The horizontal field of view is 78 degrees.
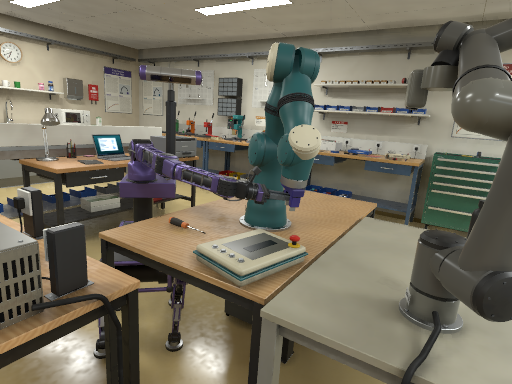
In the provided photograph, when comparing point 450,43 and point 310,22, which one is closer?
point 450,43

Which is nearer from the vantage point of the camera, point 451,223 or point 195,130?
point 451,223

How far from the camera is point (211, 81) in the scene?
5813 mm

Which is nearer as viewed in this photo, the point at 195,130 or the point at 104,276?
the point at 104,276

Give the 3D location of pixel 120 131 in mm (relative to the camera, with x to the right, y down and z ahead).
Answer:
(-1500, -670, 3531)

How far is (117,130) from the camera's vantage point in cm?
349.8

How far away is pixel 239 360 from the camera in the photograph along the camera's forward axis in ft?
5.414

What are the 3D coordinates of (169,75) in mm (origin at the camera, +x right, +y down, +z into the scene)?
(-432, -582, 1595)

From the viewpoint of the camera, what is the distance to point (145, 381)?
1.482m

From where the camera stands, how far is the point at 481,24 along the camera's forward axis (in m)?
3.682

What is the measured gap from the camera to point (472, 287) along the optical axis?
622 millimetres

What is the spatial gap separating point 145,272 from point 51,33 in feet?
18.461

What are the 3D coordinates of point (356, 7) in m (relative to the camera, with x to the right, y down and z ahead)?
(1.111, -2.039, 3.526)

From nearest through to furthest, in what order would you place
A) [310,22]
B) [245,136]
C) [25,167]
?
[25,167] → [310,22] → [245,136]

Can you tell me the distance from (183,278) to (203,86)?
213.78 inches

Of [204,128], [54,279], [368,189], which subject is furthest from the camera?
[204,128]

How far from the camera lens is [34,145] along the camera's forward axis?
2.836m

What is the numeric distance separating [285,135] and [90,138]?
281.7cm

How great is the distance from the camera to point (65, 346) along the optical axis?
1665 millimetres

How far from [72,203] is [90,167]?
3.031 feet

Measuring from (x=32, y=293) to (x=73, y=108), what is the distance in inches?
239.78

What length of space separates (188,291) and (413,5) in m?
3.592

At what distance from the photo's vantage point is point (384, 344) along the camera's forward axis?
0.709 metres
